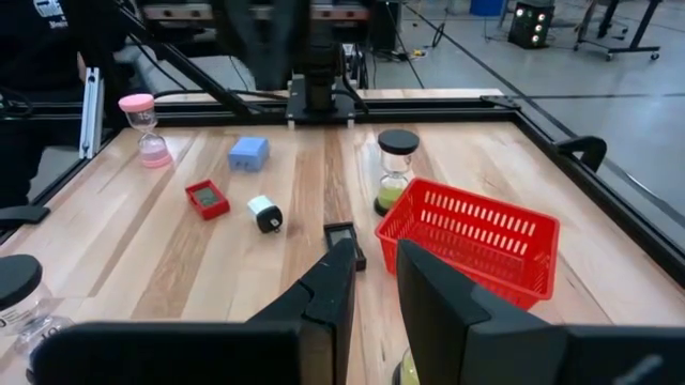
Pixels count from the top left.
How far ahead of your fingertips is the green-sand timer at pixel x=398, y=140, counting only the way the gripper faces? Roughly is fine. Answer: 29 centimeters or so.
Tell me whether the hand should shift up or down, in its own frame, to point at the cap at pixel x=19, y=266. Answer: To aim directly at the cap at pixel x=19, y=266, the end effector must shift, in its own frame, down.
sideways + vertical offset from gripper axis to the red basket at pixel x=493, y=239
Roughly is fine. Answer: The in-plane displacement from the gripper axis to the red basket at pixel x=493, y=239 amounts to 16 centimeters right and 13 centimeters down.
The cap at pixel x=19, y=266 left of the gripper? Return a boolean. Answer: True
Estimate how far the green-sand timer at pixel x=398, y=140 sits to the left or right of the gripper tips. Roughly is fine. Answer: Probably 5 centimeters right.
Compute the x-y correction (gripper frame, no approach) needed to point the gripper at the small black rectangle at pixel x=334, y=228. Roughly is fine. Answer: It's 2 centimeters left and 12 centimeters down in the gripper's frame.
